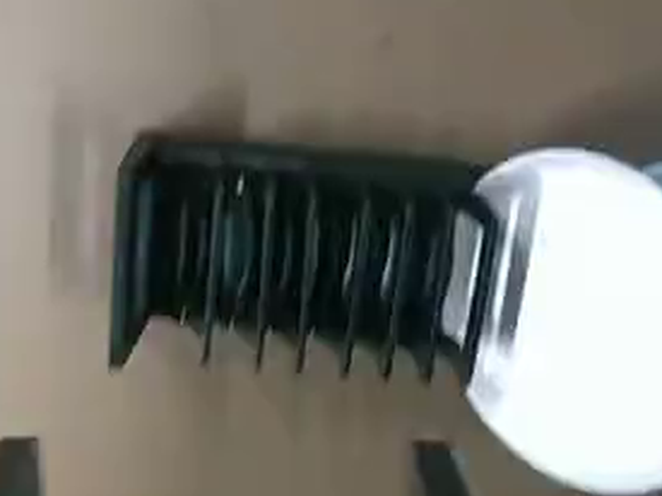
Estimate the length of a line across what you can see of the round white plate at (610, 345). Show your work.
Physical span ≈ 18.0 cm
Opposite edges: (598, 491), (614, 159)
Span in pixels = sqrt((614 - 598)^2 + (491 - 159)^2) = 332 px
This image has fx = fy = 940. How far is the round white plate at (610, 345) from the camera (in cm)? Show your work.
Distance from the camera = focal length * physical span / span in pixels = 940 * 18.0 / 332 = 51.0 cm
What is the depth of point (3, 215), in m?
0.58
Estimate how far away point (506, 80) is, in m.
0.55
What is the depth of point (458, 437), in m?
0.62
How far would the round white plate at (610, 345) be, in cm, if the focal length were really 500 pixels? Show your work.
Distance from the camera = focal length * physical span / span in pixels = 500 * 18.0 / 332 = 27.1 cm
